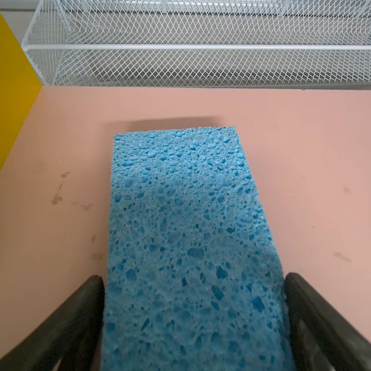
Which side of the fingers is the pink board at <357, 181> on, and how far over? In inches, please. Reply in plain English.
Centering the tool tip on the pink board at <357, 181> calls for a sideways translation of 4.2 in to the right.
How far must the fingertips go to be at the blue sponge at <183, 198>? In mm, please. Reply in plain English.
The blue sponge at <183, 198> is located 37 mm from the end effector's fingertips.
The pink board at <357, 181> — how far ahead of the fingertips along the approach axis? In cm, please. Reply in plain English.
The forward distance from the fingertips along the gripper's axis to the pink board at <357, 181> is 5.8 cm.
